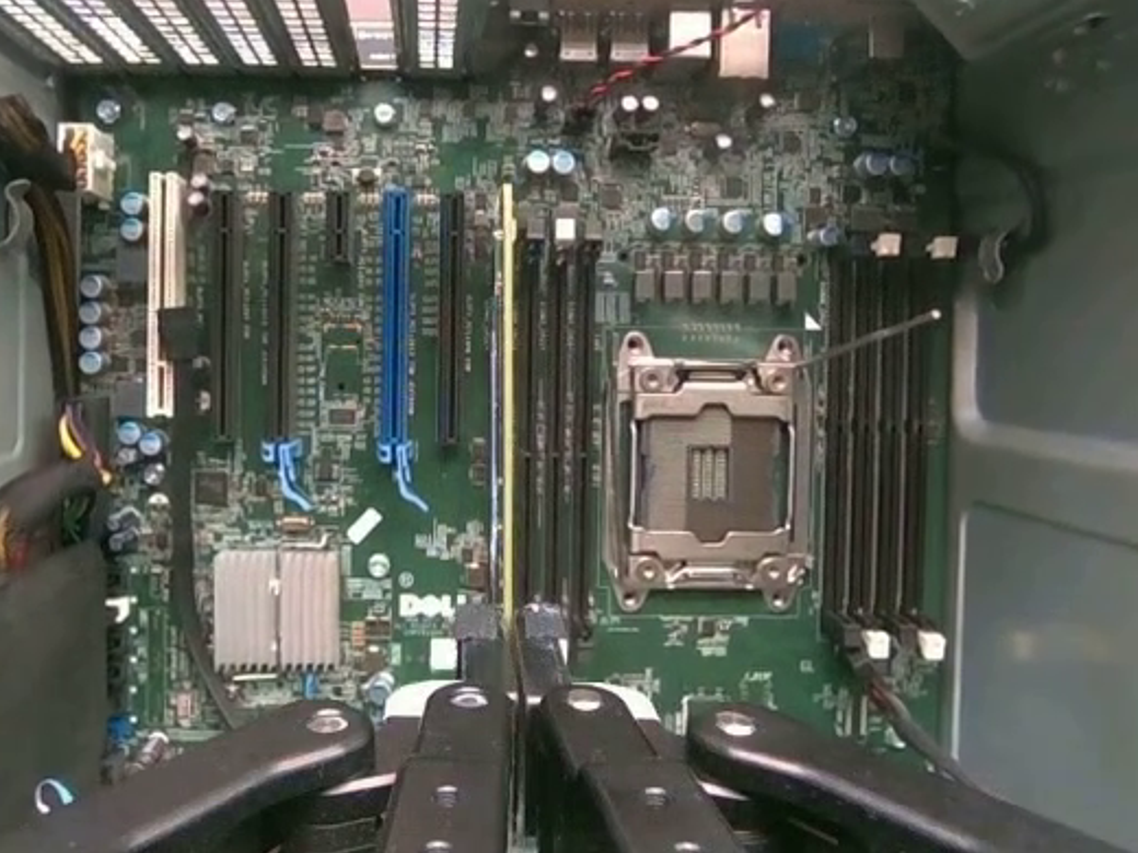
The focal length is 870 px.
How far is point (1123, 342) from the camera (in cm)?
24.8
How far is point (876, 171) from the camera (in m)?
0.314
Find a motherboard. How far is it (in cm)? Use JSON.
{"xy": [449, 427], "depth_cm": 31.2}
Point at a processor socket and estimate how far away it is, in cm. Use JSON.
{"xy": [707, 447], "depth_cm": 31.6}
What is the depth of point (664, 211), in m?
0.309
